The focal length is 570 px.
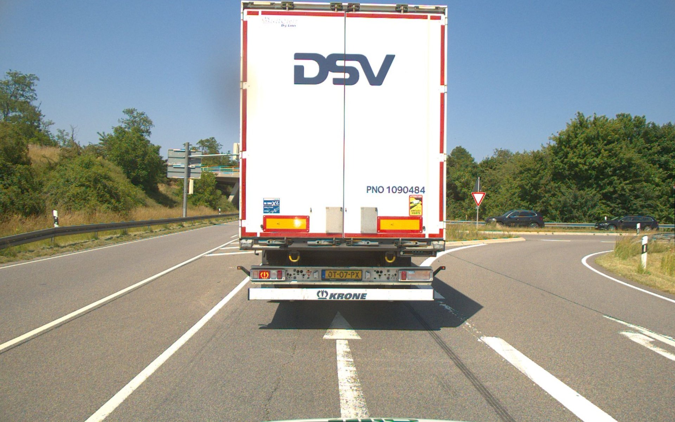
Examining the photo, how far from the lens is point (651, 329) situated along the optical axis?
753 cm

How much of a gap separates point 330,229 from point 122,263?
984 cm

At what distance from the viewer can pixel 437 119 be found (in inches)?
294

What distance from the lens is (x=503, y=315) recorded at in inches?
329

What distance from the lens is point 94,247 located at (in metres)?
20.9

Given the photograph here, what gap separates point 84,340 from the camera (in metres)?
6.45

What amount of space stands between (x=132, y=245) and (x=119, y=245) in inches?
22.3

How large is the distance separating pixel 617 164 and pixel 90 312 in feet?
170

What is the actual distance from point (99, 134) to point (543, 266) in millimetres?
69192

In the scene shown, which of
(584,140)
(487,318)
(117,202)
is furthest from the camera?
(584,140)

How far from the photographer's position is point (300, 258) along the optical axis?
868cm

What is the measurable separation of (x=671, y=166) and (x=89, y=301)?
2153 inches

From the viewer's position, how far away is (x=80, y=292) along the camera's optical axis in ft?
33.3

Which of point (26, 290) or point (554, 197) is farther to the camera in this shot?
point (554, 197)

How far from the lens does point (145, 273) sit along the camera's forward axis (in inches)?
520

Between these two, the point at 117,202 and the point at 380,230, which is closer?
the point at 380,230

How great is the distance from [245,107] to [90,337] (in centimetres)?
320

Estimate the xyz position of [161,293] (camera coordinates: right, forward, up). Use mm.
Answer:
(-3231, 10125, -1463)

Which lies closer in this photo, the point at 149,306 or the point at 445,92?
the point at 445,92

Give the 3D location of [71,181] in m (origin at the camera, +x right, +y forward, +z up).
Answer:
(-16.61, 34.68, 1.54)

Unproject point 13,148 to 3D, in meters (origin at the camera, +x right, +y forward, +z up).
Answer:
(-19.66, 33.82, 3.32)

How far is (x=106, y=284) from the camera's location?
11.2m

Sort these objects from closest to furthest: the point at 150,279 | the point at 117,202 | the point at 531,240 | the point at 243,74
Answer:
the point at 243,74 → the point at 150,279 → the point at 531,240 → the point at 117,202
